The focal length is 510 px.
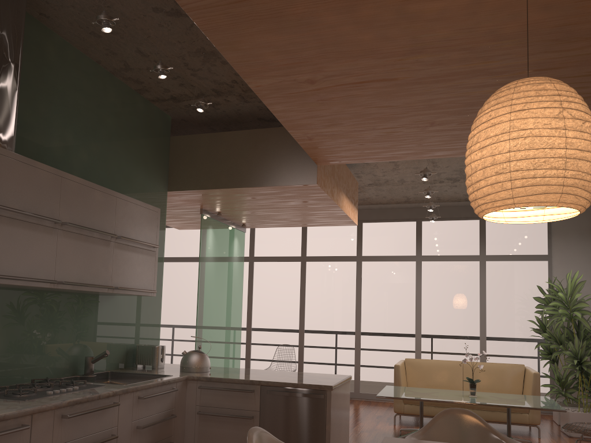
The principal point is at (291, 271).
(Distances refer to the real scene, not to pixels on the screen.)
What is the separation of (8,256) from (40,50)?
5.35 feet

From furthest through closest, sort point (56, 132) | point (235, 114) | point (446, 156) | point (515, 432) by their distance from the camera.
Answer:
point (515, 432), point (235, 114), point (446, 156), point (56, 132)

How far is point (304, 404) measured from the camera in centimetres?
380

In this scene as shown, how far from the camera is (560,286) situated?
670 cm

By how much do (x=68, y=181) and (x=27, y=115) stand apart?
0.62m

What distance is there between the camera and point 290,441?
3808mm

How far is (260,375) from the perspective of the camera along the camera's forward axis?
4278 millimetres

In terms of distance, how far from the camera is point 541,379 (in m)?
7.94

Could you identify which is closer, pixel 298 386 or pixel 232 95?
pixel 298 386

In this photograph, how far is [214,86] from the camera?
4.50 metres

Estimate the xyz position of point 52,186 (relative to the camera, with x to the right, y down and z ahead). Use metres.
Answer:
(-1.48, -0.53, 3.15)

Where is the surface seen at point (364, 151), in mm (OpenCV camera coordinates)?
(611, -1000, 4280)

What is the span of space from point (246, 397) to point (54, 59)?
9.42 ft

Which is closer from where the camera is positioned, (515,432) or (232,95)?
(232,95)

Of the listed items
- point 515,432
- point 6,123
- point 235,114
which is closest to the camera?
point 6,123

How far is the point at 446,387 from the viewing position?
7.14 m

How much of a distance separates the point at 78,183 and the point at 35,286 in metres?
0.76

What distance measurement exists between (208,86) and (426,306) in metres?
5.52

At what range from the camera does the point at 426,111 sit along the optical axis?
11.2 feet

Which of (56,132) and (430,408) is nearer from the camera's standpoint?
(56,132)

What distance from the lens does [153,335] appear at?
4.92 metres

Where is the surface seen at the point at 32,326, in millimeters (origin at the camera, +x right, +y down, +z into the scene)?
(-1779, 383, 3496)

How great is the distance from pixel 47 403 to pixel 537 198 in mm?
2533
